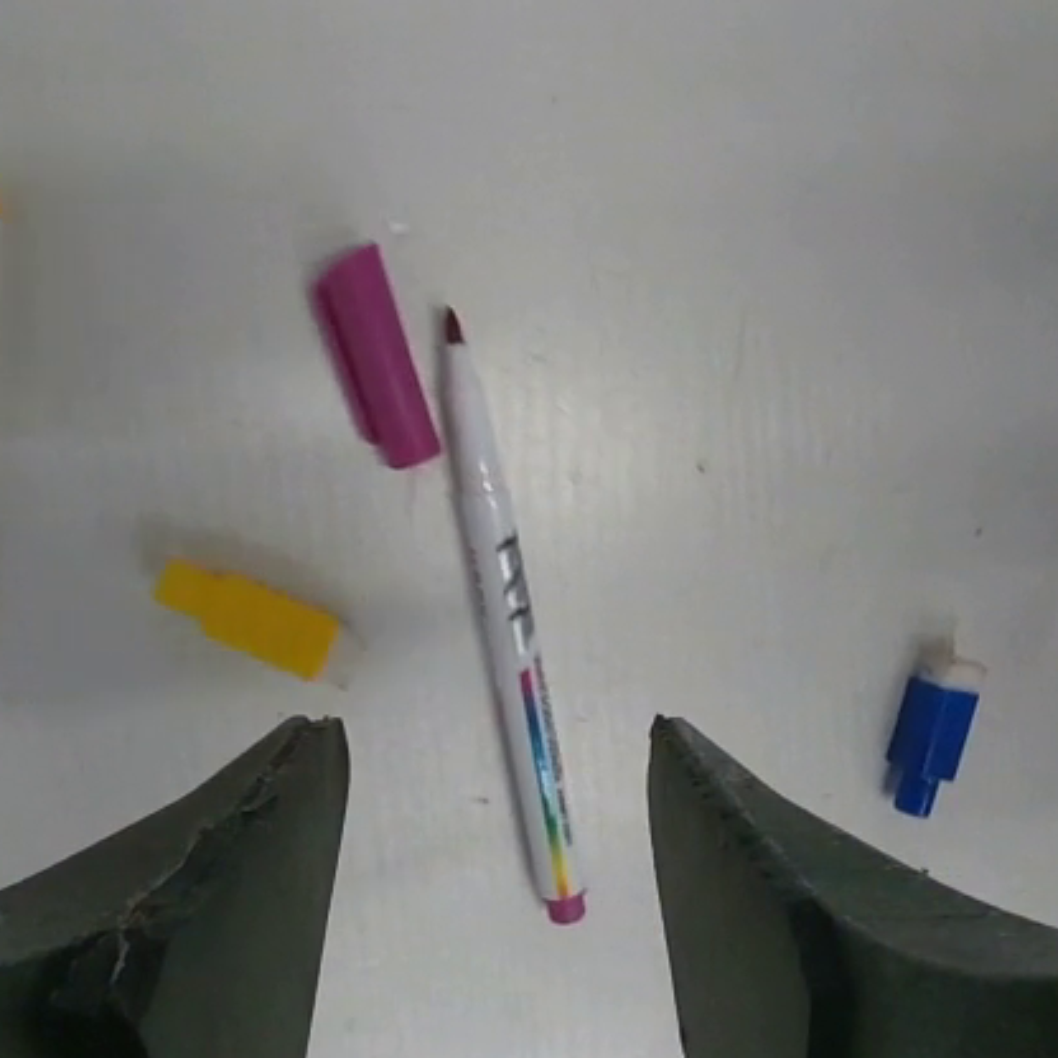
If you numbered the yellow cap at pixel [255, 621] and the blue cap at pixel [939, 698] from right to left, which would get number 1: the yellow cap at pixel [255, 621] or the blue cap at pixel [939, 698]? the blue cap
Scrolling through this picture from its lower end, which of the yellow cap at pixel [255, 621] or the purple cap at pixel [357, 311] do you come across first? the yellow cap
Suppose a hand passes sideways just in front of the lens, blocking the blue cap at pixel [939, 698] later than the yellow cap at pixel [255, 621]. From which side, left or right, did it enter? left
Turn the image a quarter turn anticlockwise: which of the purple cap at pixel [357, 311] or the blue cap at pixel [939, 698] is then nearer the right-hand edge? the blue cap
